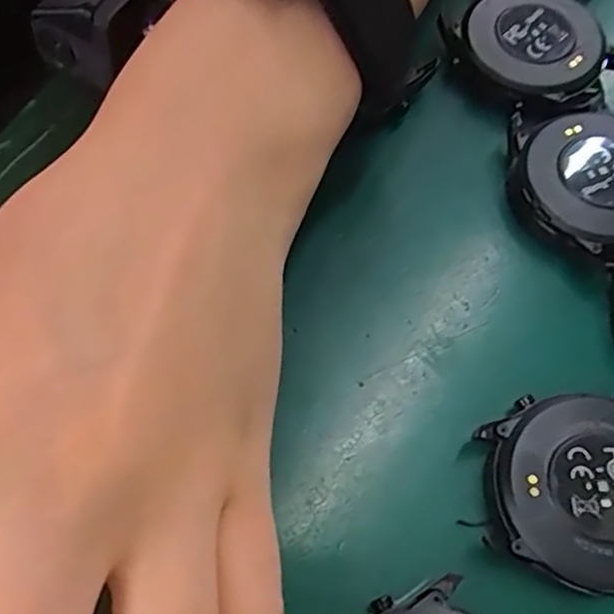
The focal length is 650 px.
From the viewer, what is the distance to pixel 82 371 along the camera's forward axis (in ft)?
0.343

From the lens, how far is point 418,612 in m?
0.137

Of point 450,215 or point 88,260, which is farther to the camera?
point 450,215

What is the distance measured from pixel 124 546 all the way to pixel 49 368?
31 millimetres

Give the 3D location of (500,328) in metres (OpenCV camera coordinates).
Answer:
(0.060, 0.007, 0.207)

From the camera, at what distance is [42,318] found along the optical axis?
10.7 centimetres

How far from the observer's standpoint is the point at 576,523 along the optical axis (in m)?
0.144

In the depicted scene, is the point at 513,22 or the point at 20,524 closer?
the point at 20,524

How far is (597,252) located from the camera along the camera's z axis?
0.176 metres

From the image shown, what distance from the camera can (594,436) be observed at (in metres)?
0.152

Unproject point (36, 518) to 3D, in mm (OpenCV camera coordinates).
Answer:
(-41, 32, 95)

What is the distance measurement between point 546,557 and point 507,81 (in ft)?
0.447

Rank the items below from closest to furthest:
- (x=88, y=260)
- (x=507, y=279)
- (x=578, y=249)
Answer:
(x=88, y=260) → (x=578, y=249) → (x=507, y=279)

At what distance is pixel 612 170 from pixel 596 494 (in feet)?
0.299

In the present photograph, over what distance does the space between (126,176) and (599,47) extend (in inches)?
6.23

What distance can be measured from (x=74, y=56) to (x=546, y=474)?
6.38 inches

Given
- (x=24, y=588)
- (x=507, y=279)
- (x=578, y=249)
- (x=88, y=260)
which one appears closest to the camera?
(x=24, y=588)

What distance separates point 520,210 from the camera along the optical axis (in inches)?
7.55

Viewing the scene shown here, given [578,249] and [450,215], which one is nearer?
[578,249]

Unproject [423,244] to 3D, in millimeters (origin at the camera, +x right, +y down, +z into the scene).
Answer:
(39, -21, 218)

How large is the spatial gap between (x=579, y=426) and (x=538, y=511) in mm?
23

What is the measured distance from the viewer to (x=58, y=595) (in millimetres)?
95

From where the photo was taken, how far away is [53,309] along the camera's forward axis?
10.8 cm
